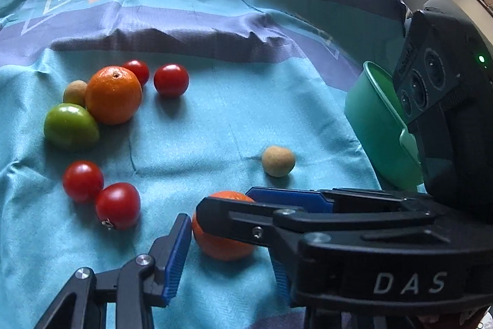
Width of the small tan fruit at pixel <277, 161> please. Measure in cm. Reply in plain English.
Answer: To fit around the small tan fruit at pixel <277, 161>, the fingers should spread 2.7 centimeters.
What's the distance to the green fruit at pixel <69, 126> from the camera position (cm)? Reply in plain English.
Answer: In camera coordinates, the green fruit at pixel <69, 126> has a depth of 10.7 centimeters.
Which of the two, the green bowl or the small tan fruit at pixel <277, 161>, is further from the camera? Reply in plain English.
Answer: Comparing the green bowl with the small tan fruit at pixel <277, 161>, the object at greater depth is the green bowl.
